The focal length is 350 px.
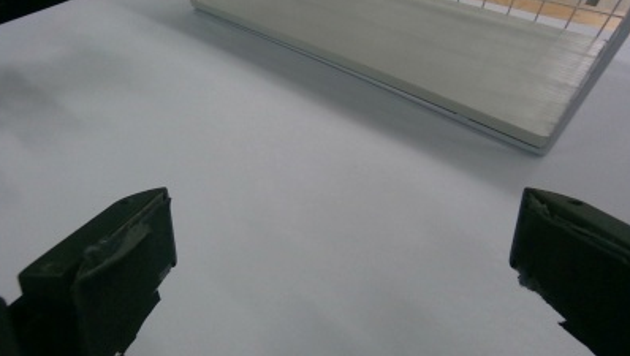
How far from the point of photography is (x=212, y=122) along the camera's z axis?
27.6cm

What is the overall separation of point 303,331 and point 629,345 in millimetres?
133

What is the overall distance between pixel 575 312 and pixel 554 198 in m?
0.025

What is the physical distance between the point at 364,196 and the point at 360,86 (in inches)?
4.67

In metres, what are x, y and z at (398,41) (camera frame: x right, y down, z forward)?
(0.075, -0.123, 0.311)

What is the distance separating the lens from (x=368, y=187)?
227 mm

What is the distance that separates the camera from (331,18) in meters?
0.347

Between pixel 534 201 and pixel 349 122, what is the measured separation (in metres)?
0.194

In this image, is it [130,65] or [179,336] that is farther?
[130,65]

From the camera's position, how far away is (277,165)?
0.797ft

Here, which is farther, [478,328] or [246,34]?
[246,34]

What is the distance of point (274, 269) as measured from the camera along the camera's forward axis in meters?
0.193

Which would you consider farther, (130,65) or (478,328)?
(130,65)

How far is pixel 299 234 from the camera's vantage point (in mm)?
206

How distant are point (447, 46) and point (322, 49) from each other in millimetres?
110

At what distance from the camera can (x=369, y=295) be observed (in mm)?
181

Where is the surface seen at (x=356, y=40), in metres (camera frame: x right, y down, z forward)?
(0.039, -0.127, 0.317)

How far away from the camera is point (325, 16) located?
1.147 ft

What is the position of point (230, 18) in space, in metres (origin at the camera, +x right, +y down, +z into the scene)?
(-0.091, -0.173, 0.369)

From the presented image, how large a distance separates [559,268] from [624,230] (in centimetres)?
1.4

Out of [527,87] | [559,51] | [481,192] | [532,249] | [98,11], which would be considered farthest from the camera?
[98,11]

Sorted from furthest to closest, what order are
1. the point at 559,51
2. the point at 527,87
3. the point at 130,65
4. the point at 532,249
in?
the point at 130,65 > the point at 559,51 > the point at 527,87 > the point at 532,249

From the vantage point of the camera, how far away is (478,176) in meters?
0.228
